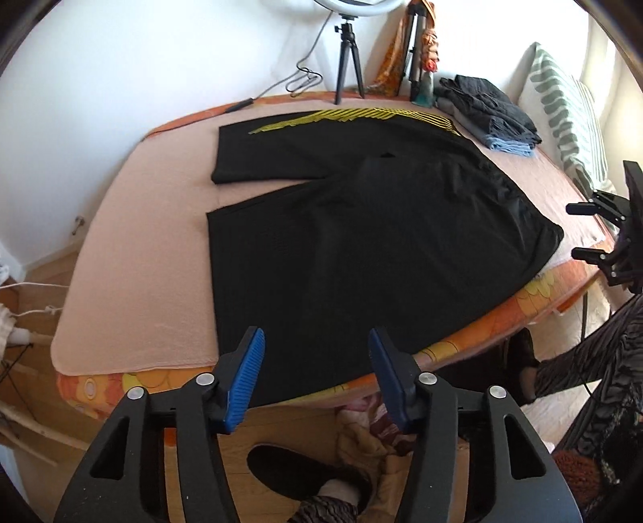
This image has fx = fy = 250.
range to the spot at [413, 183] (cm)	27.7
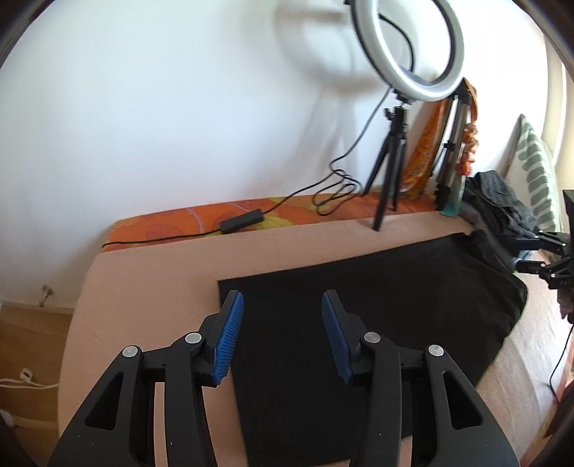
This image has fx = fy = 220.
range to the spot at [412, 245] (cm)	30.8
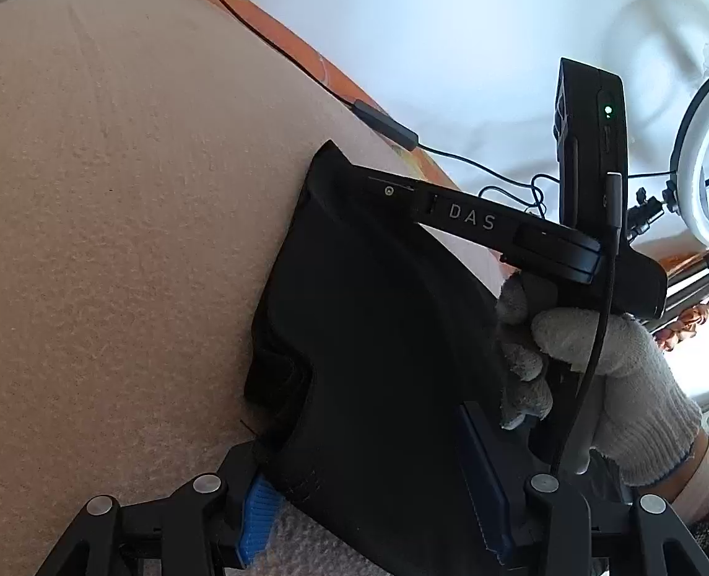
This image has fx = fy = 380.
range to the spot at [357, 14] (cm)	32.7
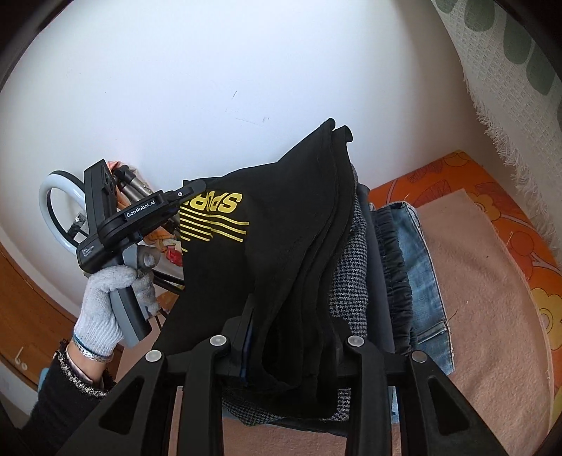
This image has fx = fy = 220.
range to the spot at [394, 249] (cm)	15.9
